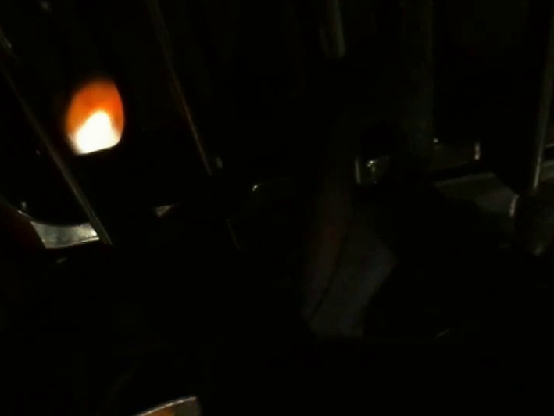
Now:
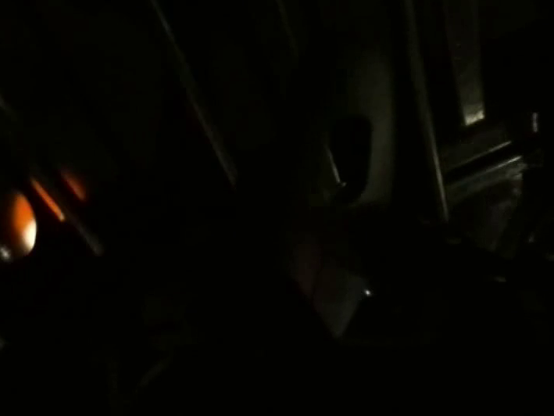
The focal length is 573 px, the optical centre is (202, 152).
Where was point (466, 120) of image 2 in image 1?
out of view
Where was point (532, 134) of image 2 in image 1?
out of view
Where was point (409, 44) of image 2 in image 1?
out of view
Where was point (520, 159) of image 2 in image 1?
out of view
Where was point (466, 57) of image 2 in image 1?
out of view
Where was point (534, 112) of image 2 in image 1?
out of view
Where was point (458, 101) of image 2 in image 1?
out of view
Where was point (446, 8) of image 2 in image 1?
out of view
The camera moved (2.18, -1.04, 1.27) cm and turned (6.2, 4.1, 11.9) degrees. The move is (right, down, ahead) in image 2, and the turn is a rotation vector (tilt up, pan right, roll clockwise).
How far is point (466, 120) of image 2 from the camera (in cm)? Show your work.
Same point in image 1: out of view, so can't triangulate
Estimated depth ≈ 22.6 cm
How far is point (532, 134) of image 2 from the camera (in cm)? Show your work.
Same point in image 1: out of view, so can't triangulate
Estimated depth ≈ 23.4 cm
